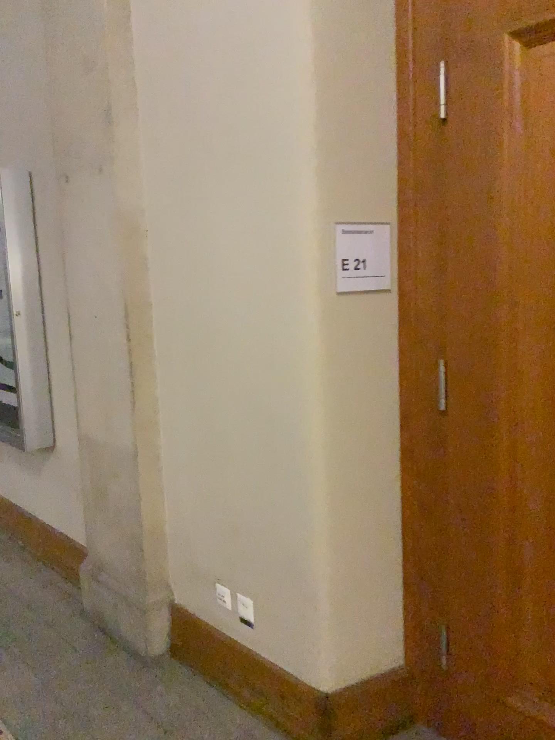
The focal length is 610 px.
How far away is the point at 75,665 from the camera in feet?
8.48

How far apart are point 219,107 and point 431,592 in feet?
5.86

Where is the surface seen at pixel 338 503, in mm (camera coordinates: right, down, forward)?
(197, 448, 1948)

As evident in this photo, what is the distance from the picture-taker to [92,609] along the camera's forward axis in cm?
293

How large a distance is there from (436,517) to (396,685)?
0.63 m

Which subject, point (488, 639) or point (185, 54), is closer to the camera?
point (488, 639)

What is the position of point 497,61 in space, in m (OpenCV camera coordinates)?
(0.60, -0.82, 1.67)

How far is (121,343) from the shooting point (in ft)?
8.19

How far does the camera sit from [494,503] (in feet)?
6.01

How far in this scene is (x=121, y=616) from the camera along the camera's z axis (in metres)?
2.73

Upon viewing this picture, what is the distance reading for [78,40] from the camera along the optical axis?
2.48 meters

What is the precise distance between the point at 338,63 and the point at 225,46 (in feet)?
1.39

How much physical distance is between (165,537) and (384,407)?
1168mm

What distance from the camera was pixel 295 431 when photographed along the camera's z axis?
1.99 meters

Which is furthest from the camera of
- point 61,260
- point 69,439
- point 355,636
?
point 69,439

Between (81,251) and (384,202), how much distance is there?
1.41 metres

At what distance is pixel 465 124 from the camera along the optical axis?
69.5 inches

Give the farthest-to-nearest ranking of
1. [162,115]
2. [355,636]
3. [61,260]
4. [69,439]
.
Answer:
[69,439]
[61,260]
[162,115]
[355,636]

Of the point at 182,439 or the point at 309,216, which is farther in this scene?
the point at 182,439

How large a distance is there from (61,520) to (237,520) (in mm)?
1622

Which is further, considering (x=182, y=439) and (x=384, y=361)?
(x=182, y=439)

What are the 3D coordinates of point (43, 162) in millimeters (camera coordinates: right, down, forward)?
(-1099, -944, 2895)

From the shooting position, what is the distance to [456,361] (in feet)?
6.18
